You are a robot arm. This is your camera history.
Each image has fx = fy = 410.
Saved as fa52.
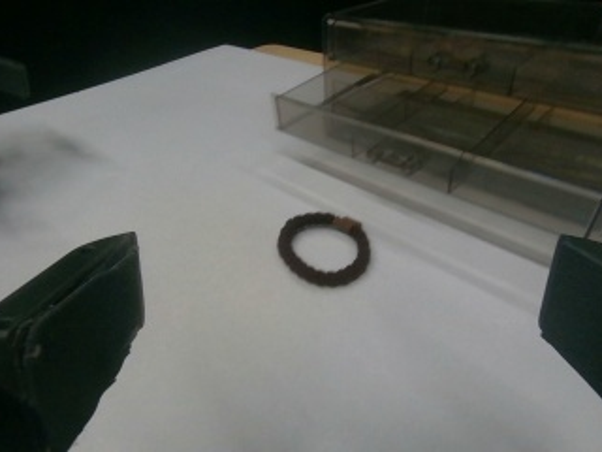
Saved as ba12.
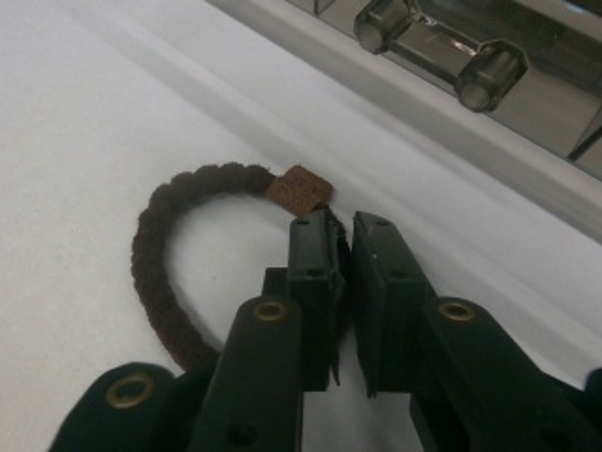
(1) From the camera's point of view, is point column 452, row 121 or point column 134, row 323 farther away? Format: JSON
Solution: {"answer": "point column 452, row 121"}
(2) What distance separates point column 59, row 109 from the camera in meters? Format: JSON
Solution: {"answer_m": 0.14}
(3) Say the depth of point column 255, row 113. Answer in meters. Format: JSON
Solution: {"answer_m": 0.14}
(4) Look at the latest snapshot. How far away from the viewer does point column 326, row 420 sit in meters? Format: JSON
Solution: {"answer_m": 0.10}
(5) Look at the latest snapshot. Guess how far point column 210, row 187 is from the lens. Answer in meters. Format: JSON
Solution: {"answer_m": 0.12}
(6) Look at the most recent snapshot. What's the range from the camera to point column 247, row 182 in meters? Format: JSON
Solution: {"answer_m": 0.12}
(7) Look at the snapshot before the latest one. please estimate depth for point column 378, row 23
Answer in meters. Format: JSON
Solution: {"answer_m": 0.30}
